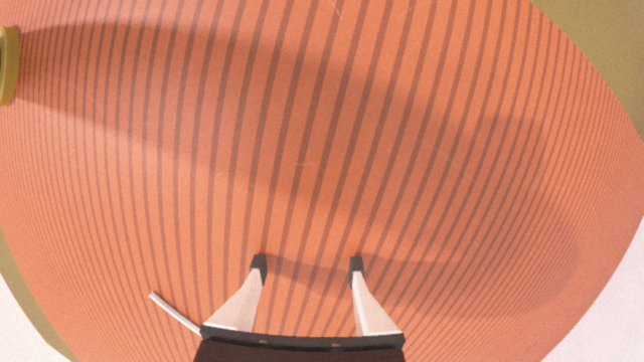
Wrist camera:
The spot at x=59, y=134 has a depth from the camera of 12.6cm.
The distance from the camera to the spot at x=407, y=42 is 12.2cm.
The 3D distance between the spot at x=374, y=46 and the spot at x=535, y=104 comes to 13.3cm.
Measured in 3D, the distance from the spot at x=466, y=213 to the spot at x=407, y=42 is 12.6cm.
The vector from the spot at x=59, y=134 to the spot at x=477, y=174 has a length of 33.4cm.
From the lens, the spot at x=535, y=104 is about 13.5cm away.
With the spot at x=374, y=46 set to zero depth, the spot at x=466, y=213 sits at 4.2cm.
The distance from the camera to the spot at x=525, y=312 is 23.5cm.
